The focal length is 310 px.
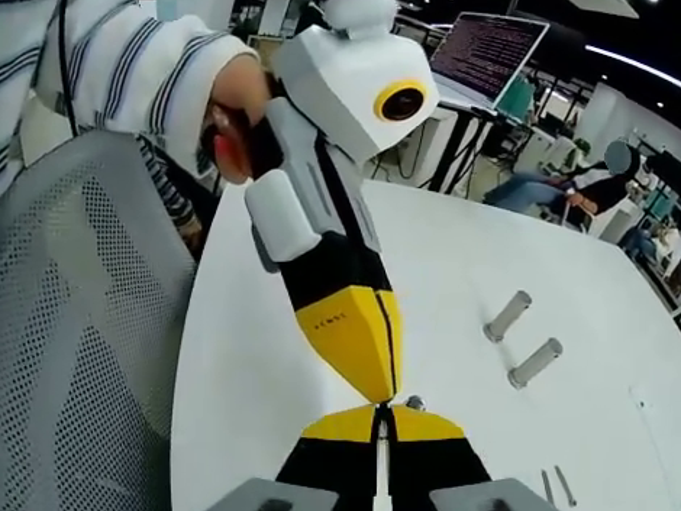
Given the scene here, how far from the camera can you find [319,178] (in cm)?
12.4

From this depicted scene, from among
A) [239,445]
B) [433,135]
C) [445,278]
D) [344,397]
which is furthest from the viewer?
[433,135]

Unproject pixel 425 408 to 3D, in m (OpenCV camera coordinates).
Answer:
(0.069, 0.127, 0.225)

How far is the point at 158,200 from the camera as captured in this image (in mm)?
248

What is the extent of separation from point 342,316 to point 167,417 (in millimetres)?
213

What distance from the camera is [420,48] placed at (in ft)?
0.385

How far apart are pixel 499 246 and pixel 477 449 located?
34.7 cm

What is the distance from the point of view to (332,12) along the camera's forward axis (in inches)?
4.34

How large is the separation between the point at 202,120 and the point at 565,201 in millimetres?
2208

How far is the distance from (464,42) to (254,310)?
0.766 meters

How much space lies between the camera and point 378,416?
0.327 ft

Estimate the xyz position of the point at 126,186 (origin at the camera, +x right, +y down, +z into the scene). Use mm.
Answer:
(-178, -59, 205)

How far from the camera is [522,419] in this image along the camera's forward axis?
0.228 metres

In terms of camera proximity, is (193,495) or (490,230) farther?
(490,230)

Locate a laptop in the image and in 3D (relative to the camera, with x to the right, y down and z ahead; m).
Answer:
(486,54), at (0.307, -0.454, 0.517)

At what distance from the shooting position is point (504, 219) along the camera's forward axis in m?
0.555

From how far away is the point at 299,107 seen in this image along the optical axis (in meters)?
0.124

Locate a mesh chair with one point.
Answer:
(29, 352)

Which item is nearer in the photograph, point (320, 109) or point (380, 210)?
point (320, 109)
